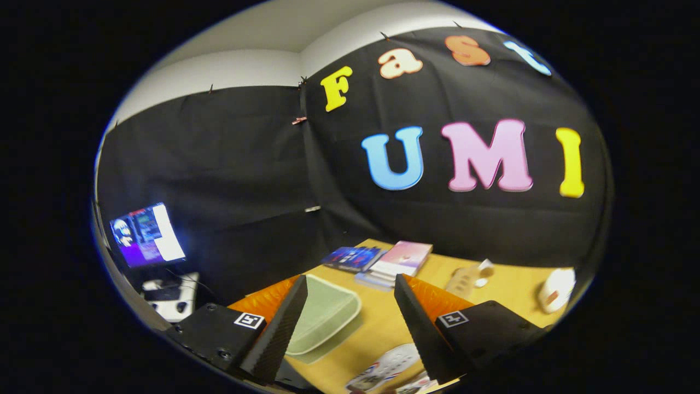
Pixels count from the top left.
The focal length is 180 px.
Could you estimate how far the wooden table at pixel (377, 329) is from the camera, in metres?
0.399 metres
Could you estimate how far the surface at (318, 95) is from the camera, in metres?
1.086 metres
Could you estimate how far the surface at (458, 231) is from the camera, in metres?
0.698 metres
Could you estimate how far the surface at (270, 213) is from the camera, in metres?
1.116 metres
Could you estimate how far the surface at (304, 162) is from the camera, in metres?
1.294 metres
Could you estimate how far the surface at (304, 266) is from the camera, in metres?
1.214 metres
